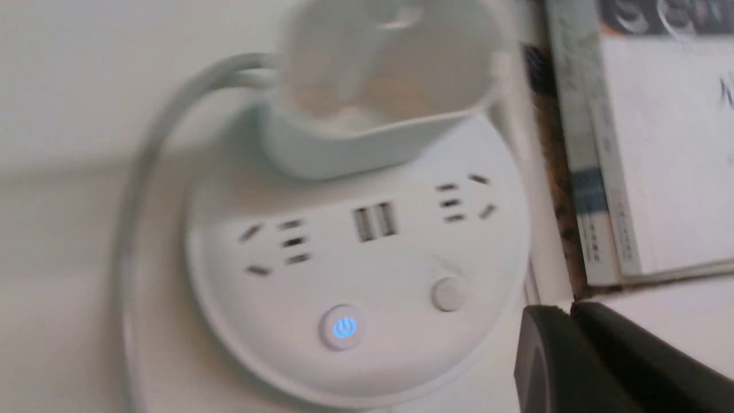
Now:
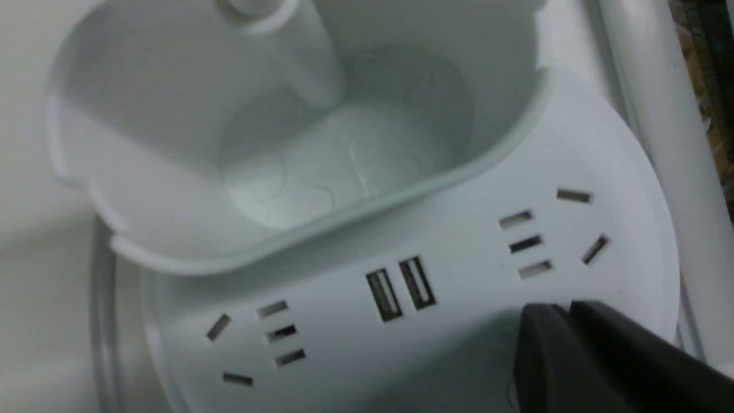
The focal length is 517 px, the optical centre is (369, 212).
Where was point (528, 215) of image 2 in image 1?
[452, 187]
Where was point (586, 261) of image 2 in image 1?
[481, 217]
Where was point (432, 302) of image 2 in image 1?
[392, 233]
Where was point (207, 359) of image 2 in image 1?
[237, 255]
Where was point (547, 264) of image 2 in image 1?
[461, 216]
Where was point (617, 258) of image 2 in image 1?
[500, 219]
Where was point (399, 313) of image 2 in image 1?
[372, 237]
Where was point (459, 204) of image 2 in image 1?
[415, 174]
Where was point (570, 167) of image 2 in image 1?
[477, 163]
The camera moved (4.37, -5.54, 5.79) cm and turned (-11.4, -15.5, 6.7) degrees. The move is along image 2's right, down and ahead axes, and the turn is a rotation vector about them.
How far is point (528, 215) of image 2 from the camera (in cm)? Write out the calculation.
In image 1: (452, 187)
Lens distortion: small
Corrected for the turn = (452, 187) rotated by (11.4, 15.5, -6.7) degrees = (601, 54)
Disparity in y = 54 - 215 = -161 px
Pixels from centre = 54 - 212 = -158 px
Depth = (focal length * move down - pixels from centre * move ahead) / disparity = (517 * (-5.54) - (-158) * 5.79) / (-161) = (-2864.18 - (-914.82)) / (-161) = -1949.36 / (-161) = 12.1 cm
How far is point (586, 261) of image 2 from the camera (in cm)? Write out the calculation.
In image 1: (481, 217)
Lens distortion: small
Corrected for the turn = (481, 217) rotated by (11.4, 15.5, -6.7) degrees = (639, 84)
Disparity in y = 84 - 261 = -177 px
Pixels from centre = 84 - 212 = -128 px
Depth = (focal length * move down - pixels from centre * move ahead) / disparity = (517 * (-5.54) - (-128) * 5.79) / (-177) = (-2864.18 - (-741.12)) / (-177) = -2123.06 / (-177) = 12.0 cm
